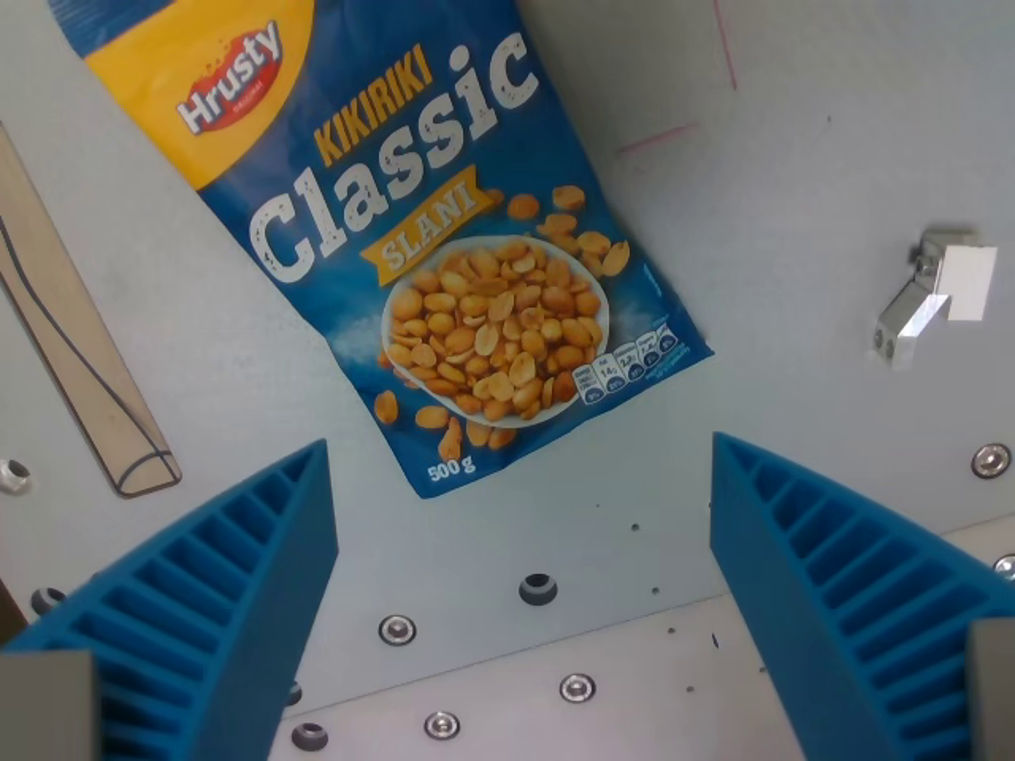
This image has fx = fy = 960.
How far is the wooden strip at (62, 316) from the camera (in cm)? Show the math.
Physical size ≈ 3.1 cm
Edges: (29, 334), (92, 301)
Apparent size = √((92 − 29)² + (334 − 301)²) = 71 px
Depth = focal length × physical size ÷ apparent size = 960 × 3.1 ÷ 71 = 41.9 cm
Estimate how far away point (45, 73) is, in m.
0.359
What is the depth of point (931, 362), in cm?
41.6
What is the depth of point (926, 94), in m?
0.370
